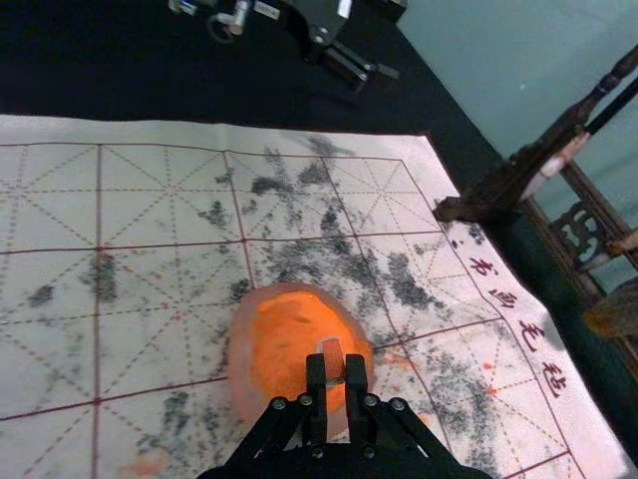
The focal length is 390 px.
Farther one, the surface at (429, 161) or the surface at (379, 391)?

surface at (429, 161)

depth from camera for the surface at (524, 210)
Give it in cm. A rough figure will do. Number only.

35

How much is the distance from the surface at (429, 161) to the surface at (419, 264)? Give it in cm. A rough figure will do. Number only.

16

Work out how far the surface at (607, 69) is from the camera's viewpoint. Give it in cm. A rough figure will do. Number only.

39

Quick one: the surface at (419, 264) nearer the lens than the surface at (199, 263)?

No

